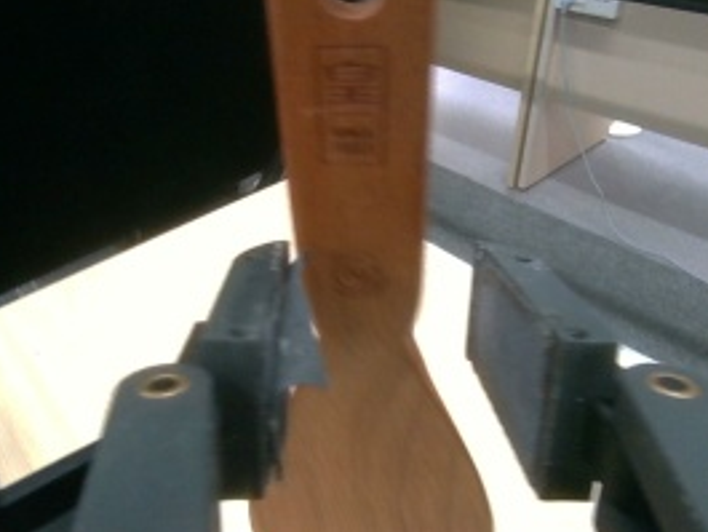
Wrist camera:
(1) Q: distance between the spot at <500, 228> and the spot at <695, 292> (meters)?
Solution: I'd say 0.47 m.
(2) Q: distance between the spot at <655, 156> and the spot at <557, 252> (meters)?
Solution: I'd say 0.58 m.
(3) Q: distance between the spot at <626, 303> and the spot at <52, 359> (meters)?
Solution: I'd say 1.20 m.
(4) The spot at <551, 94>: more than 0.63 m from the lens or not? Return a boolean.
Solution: true
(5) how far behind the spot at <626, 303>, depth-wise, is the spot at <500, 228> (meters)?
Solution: Approximately 0.23 m.
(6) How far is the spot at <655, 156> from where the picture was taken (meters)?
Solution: That's 1.77 m.
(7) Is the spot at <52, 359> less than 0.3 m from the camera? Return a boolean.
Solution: false
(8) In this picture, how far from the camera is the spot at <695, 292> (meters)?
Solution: Around 1.35 m.
